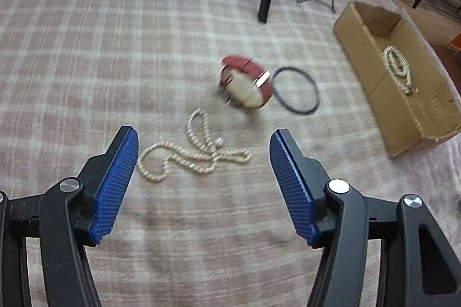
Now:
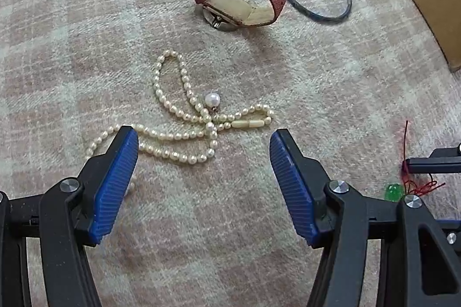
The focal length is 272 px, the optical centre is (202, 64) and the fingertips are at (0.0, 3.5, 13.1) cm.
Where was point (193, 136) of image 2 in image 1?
[203, 159]
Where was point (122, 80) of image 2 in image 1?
[169, 120]
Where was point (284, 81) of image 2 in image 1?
[261, 142]
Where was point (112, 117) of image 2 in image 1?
[160, 139]
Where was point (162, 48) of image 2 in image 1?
[195, 108]
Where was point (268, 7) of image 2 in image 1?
[260, 98]
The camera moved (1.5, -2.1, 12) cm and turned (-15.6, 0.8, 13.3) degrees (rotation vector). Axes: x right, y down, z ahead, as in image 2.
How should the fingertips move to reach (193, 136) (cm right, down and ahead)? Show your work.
Same point in image 1: (203, 159)
Lens distortion: small
With the camera's turn undone = (203, 159) rotated by (15.6, -0.8, -13.3) degrees = (212, 80)
Disparity in y = 80 - 136 = -56 px
Pixels from centre = 80 - 64 = 16 px
Depth = (focal length * move down - pixels from centre * move ahead) / disparity = (272 * (-2.1) - 16 * 12) / (-56) = (-571.2 - 192) / (-56) = -763.2 / (-56) = 13.6 cm
Right of the camera = (x - centre x) * depth / focal length = (193 - 202) * 13.6 / 272 = -0.4 cm
Down from the camera = (y - centre y) * depth / focal length = (136 - 64) * 13.6 / 272 = 3.6 cm
From the fingertips = (right, down, depth) - fingertips = (-0.4, 3.6, 13.6) - (0.0, 3.5, 13.1) = (-0.4, 0.1, 0.5) cm
Is that point where the fingertips would close? yes
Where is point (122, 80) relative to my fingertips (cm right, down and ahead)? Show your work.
Same point in image 1: (169, 120)
Lens distortion: small
With the camera's turn undone = (169, 120) rotated by (15.6, -0.8, -13.3) degrees = (171, 52)
Disparity in x = 171 - 122 = 49 px
Pixels from centre = 171 - 202 = -31 px
Depth = (focal length * move right - pixels from centre * move ahead) / disparity = (272 * 1.5 - (-31) * 12) / 49 = (408 - (-372)) / 49 = 780 / 49 = 15.9 cm
Right of the camera = (x - centre x) * depth / focal length = (122 - 202) * 15.9 / 272 = -4.7 cm
Down from the camera = (y - centre y) * depth / focal length = (80 - 64) * 15.9 / 272 = 0.9 cm
From the fingertips = (right, down, depth) - fingertips = (-4.7, 0.9, 15.9) - (0.0, 3.5, 13.1) = (-4.7, -2.6, 2.8) cm
Is that point where the fingertips would close? no
